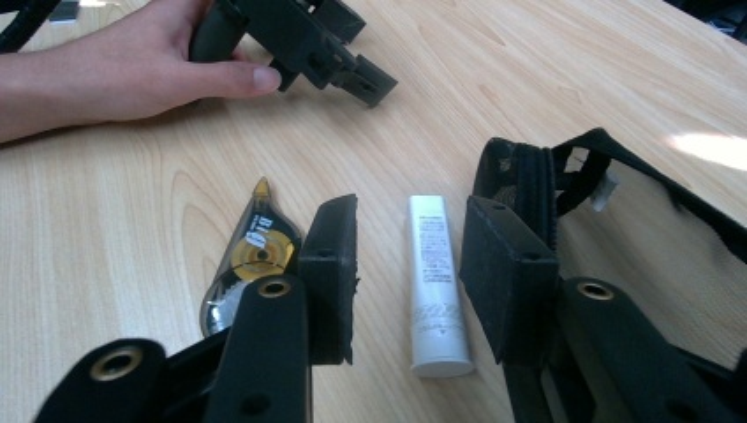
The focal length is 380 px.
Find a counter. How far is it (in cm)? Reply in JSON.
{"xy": [113, 230], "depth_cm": 21.3}
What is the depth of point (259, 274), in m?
0.185
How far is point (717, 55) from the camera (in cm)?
32.7
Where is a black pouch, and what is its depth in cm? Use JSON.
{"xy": [564, 180], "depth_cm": 20.0}
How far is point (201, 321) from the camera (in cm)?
17.4
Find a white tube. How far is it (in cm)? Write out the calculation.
Position in the image: (436, 286)
Edges: (440, 196), (442, 375)
Size in pixels = sqrt((442 - 440)^2 + (375 - 196)^2) = 179 px
Real size ≈ 8.9 cm
Distance from the camera = focal length * real size / size in pixels = 380 * 8.9 / 179 = 18.9 cm
